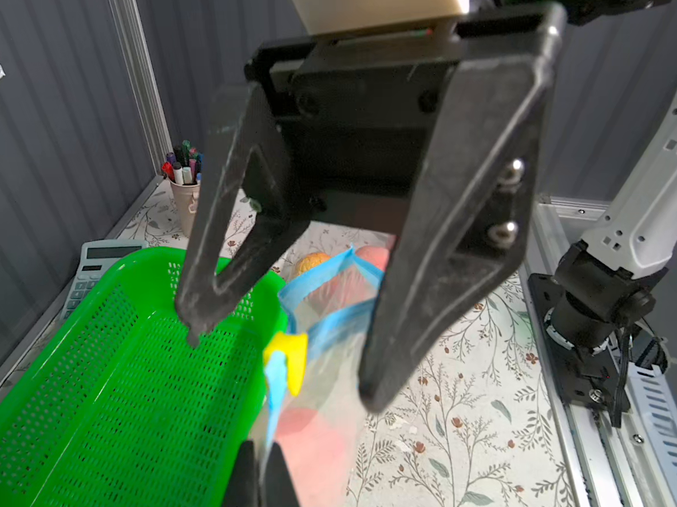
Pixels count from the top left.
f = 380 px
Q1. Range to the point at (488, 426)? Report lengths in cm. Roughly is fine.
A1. 50 centimetres, roughly.

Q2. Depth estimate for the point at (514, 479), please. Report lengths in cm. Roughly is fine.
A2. It's 46 centimetres away.

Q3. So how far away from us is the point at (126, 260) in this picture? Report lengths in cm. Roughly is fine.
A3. 50 centimetres or so.

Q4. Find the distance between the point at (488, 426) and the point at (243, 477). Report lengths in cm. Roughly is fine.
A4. About 48 centimetres, straight-line.

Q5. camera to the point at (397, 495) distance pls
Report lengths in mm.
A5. 435 millimetres, roughly.

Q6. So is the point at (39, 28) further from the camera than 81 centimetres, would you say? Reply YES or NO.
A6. NO

